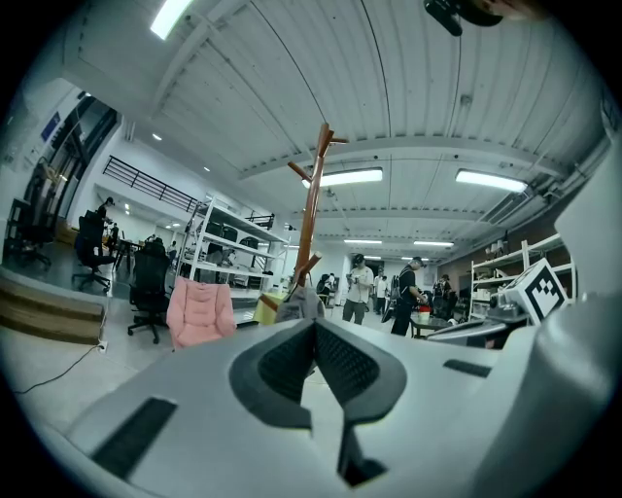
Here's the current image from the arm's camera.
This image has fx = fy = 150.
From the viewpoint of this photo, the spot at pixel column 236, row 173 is 8 feet away.
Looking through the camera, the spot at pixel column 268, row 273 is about 9 feet away.
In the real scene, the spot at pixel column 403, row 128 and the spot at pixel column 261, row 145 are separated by 6 feet, point to point.
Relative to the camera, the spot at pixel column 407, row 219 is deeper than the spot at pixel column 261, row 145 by 4 feet.
